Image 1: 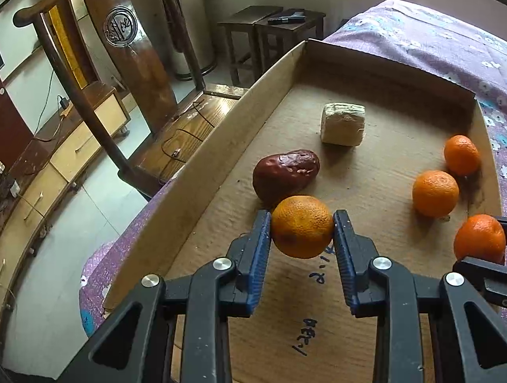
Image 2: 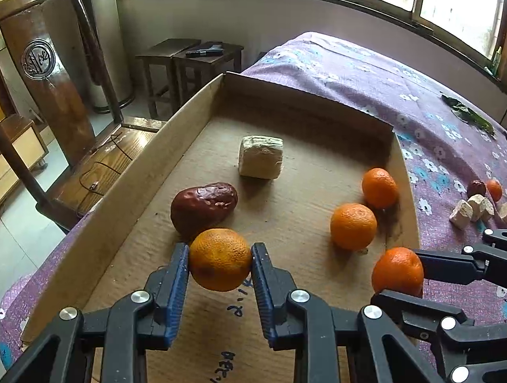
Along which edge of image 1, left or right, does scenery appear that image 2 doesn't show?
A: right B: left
B
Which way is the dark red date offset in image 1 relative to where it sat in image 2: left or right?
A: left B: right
B
